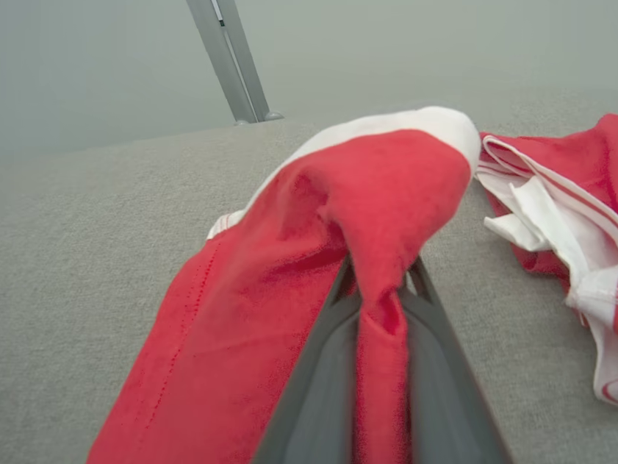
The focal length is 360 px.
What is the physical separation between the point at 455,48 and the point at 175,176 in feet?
1.828

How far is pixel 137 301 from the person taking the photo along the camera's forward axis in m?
0.241

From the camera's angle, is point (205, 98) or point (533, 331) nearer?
point (533, 331)

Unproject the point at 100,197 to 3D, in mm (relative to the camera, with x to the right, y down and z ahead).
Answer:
(-182, -31, 349)

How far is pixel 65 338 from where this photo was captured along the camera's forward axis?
0.234 metres

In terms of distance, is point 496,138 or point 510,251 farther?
point 496,138

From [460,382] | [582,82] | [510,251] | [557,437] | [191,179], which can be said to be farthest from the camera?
[582,82]

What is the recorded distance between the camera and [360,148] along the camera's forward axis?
0.375 feet

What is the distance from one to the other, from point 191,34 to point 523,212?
0.665m

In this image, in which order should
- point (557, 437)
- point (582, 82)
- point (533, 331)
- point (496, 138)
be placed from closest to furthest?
point (557, 437) → point (533, 331) → point (496, 138) → point (582, 82)

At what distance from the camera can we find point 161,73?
708 millimetres

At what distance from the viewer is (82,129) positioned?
0.803m

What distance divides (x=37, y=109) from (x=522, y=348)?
93.8 centimetres

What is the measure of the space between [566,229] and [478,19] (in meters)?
0.592

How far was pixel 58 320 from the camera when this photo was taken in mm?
245

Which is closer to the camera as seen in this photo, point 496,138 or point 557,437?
point 557,437

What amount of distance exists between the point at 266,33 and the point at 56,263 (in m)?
0.535

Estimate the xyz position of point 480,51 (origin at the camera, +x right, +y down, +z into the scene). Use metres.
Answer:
(0.317, -0.338, 0.623)

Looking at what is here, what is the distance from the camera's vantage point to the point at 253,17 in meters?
0.636

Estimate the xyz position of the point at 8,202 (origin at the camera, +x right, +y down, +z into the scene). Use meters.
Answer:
(-0.287, -0.029, 0.387)

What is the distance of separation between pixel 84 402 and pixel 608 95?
501 mm

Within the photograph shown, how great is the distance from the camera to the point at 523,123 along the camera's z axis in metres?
0.304

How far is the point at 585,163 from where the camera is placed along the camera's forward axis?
20.5 centimetres
